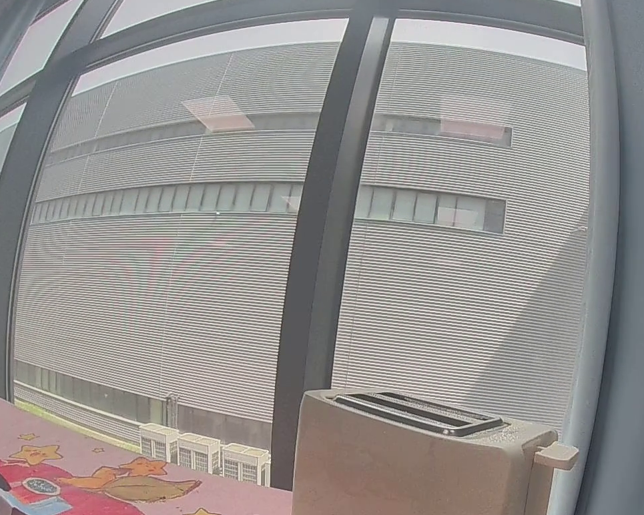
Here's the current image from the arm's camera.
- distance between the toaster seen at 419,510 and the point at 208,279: 87.6 centimetres.
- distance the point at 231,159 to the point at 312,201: 38.9 centimetres.
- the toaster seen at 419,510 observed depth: 18.3 centimetres.
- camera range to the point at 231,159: 103.2 centimetres.
